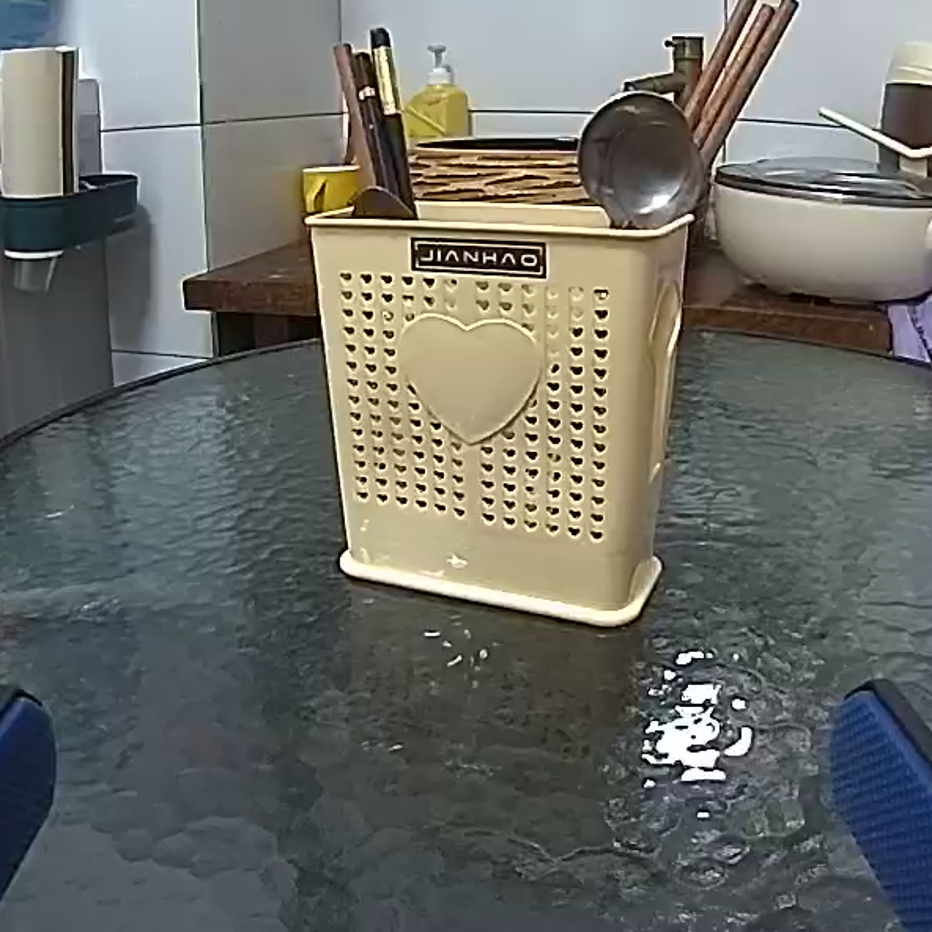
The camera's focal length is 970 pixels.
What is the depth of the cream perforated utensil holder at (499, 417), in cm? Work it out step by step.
Real size ≈ 13.6 cm
Edges: (329, 393), (666, 422)
Apparent size = √((666 − 329)² + (422 − 393)²) = 338 px
Distance from the camera = focal length × real size ÷ apparent size = 970 × 13.6 ÷ 338 = 39.0 cm
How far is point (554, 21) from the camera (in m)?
1.341
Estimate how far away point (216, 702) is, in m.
0.331
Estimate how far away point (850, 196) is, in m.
0.882
